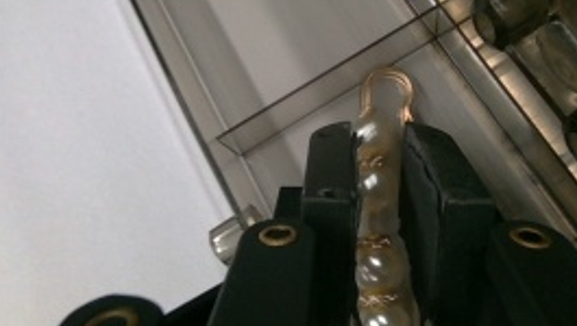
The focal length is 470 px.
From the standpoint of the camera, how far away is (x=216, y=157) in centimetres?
13.4

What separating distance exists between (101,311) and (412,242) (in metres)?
0.052

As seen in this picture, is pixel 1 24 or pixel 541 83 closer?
pixel 541 83

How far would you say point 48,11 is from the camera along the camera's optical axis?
16.1 cm

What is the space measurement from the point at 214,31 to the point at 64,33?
52 mm

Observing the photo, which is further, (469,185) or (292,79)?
(292,79)

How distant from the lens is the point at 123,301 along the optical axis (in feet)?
0.211

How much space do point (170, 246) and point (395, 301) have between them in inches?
2.62

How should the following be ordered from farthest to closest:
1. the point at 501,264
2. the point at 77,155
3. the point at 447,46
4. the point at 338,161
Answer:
the point at 77,155 > the point at 447,46 > the point at 338,161 > the point at 501,264

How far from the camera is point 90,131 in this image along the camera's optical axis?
146 mm

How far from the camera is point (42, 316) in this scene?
0.135m

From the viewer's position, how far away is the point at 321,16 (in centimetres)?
13.7

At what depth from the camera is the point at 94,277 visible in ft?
0.442

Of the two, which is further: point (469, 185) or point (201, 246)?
point (201, 246)

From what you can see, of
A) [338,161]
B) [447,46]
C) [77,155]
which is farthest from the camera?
[77,155]

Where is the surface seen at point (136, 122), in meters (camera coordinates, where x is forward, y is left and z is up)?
(0.143, 0.045, 0.012)

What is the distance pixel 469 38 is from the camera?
124mm

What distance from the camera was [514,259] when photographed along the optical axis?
6.2 cm

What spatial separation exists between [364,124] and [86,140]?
0.286 feet

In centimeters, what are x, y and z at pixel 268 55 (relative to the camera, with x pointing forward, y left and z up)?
(13.9, 0.6, 3.2)

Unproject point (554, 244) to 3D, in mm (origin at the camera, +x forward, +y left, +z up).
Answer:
(65, -38, -12)

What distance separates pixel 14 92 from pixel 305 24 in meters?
0.095

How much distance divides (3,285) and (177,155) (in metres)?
0.059
